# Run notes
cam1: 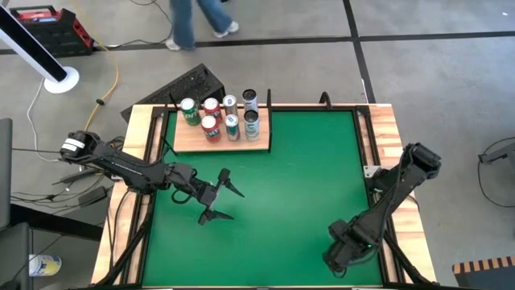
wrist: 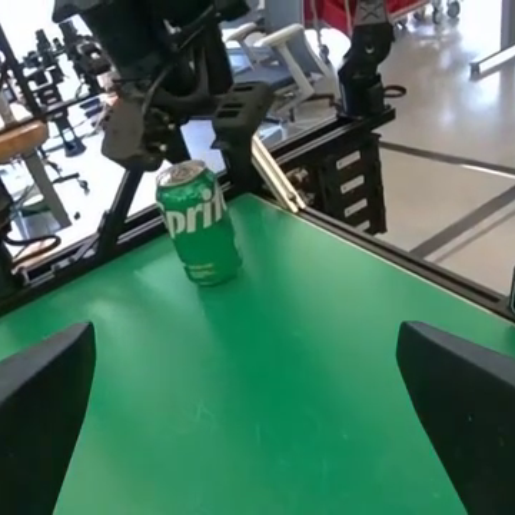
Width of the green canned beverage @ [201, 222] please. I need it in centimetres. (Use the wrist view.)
6.2
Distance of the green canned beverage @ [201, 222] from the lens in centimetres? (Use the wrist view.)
48.1
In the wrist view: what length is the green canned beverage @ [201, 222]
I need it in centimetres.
13.6
